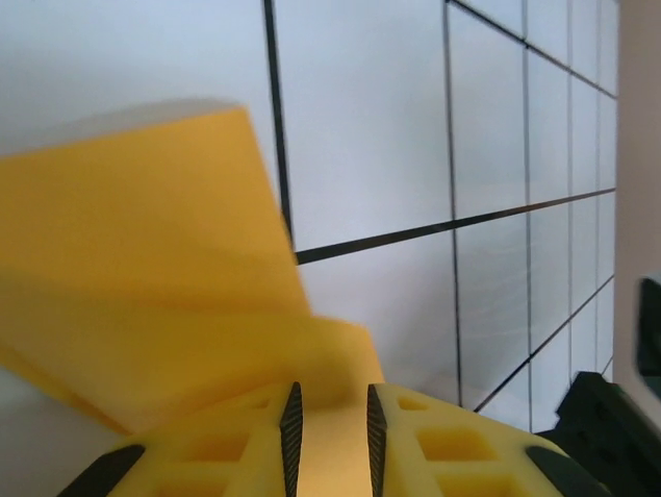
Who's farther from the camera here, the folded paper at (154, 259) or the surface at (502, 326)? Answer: The surface at (502, 326) is further.
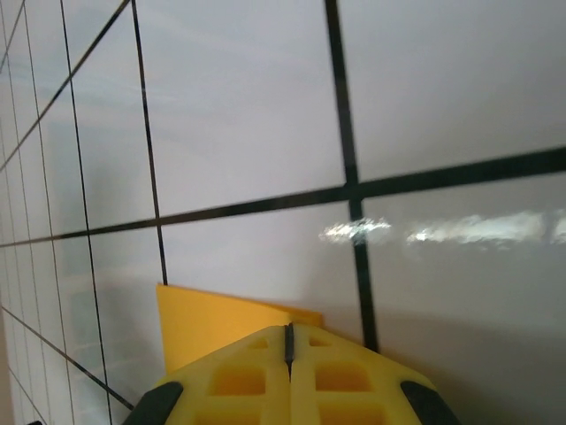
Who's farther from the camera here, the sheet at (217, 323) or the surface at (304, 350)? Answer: The sheet at (217, 323) is further.
